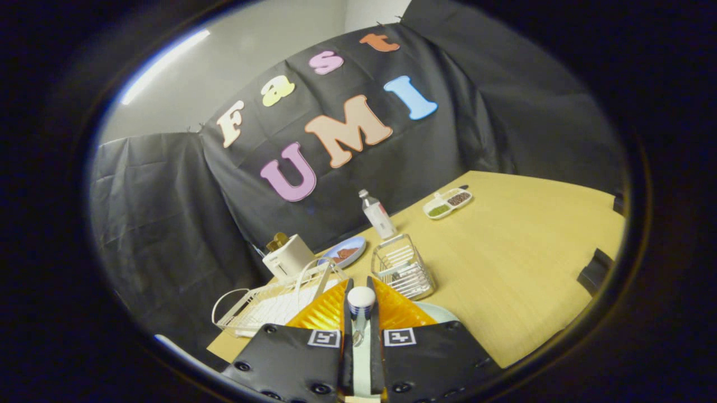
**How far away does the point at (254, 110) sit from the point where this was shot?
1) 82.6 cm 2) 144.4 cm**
1

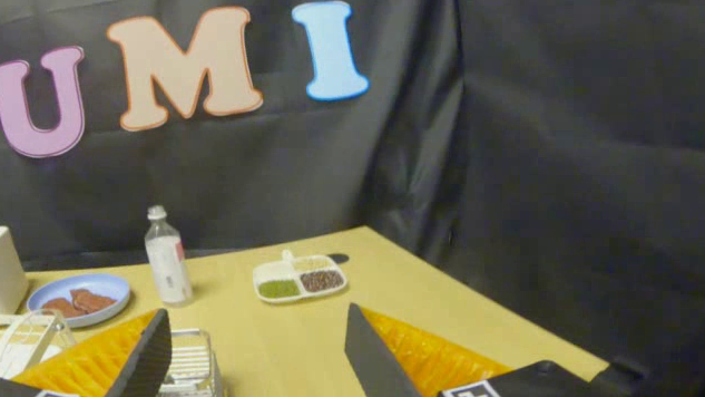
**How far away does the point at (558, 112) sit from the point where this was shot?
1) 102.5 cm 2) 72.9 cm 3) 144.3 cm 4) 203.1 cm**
2

